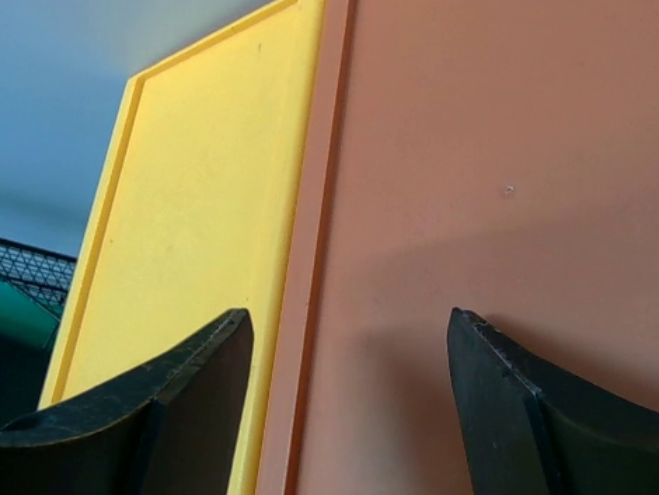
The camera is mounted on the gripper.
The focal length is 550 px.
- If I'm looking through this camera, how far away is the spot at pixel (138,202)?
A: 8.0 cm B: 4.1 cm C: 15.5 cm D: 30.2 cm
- D: 30.2 cm
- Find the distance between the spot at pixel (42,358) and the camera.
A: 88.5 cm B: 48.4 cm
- B: 48.4 cm
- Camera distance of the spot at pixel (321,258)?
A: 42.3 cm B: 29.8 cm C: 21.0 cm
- C: 21.0 cm
